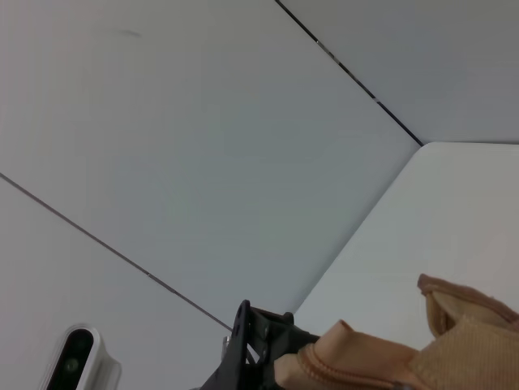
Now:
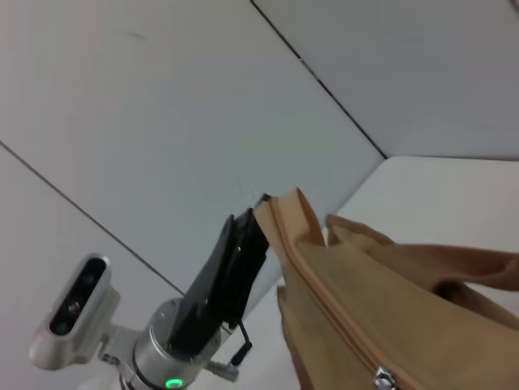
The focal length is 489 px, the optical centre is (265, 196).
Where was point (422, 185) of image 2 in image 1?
[470, 179]
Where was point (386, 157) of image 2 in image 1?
[421, 143]
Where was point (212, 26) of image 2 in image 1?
[214, 13]
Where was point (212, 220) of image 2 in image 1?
[232, 231]
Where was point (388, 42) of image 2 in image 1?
[426, 18]
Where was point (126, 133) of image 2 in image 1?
[129, 144]
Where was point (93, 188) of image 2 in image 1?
[97, 208]
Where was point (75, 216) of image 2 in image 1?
[80, 241]
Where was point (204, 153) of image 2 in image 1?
[217, 158]
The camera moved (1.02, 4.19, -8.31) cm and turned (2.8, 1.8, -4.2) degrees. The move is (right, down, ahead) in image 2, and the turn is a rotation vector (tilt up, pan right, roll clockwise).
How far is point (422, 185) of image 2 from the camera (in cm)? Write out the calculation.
Same point in image 1: (470, 179)
Lens distortion: small
With the camera's turn undone = (470, 179) rotated by (-2.8, -1.8, 4.2) degrees = (452, 217)
Shift in y = 217 − 185 = 32 px
Pixels from centre = 217 − 196 = 21 px
Depth = (focal length × move down − pixels from centre × move ahead) ÷ shift = (489 × 4.19 − 21 × (-8.31)) ÷ 32 = (2048.91 − (-174.51)) ÷ 32 = 2223.42 ÷ 32 = 69.5 cm
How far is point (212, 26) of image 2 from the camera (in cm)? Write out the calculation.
Same point in image 1: (214, 13)
Lens distortion: small
With the camera's turn undone = (214, 13) rotated by (-2.8, -1.8, 4.2) degrees = (212, 35)
Shift in y = 35 − 26 = 9 px, too small to triangulate
Depth by eye ≈ 74.6 cm
